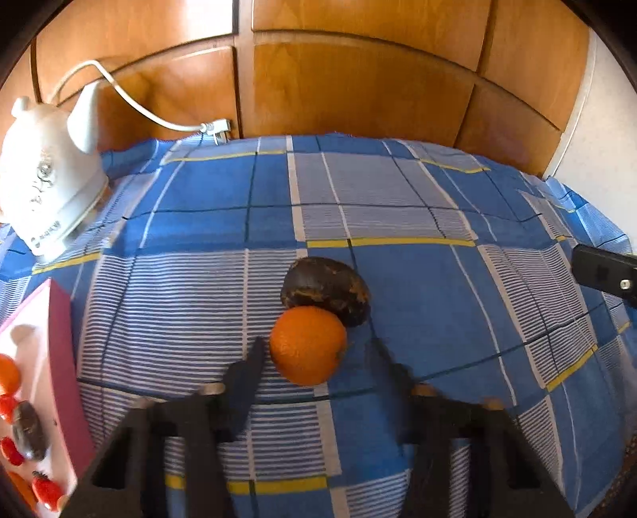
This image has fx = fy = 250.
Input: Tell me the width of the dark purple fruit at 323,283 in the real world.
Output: 2.4 cm
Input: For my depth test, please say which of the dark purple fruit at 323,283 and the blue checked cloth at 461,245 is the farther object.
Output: the blue checked cloth
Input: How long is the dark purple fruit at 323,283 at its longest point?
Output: 4.4 cm
